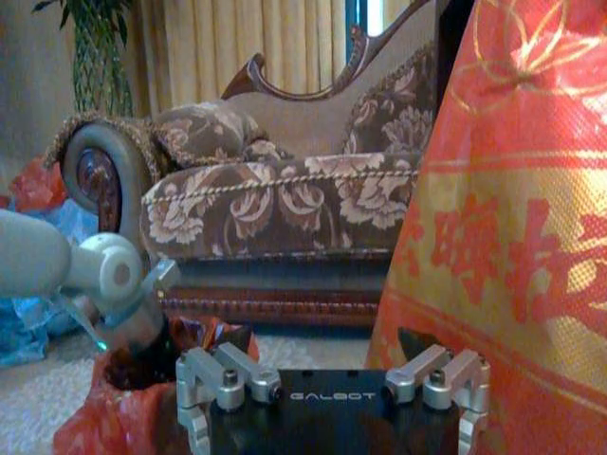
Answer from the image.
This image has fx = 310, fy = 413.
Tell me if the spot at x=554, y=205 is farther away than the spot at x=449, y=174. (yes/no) No.
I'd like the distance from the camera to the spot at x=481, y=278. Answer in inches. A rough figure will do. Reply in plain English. It's about 6 inches away.
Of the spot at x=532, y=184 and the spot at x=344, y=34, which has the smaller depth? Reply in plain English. It's the spot at x=532, y=184.
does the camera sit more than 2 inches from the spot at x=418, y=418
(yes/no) Yes.
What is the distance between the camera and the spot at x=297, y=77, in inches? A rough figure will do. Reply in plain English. Somewhere near 93 inches.
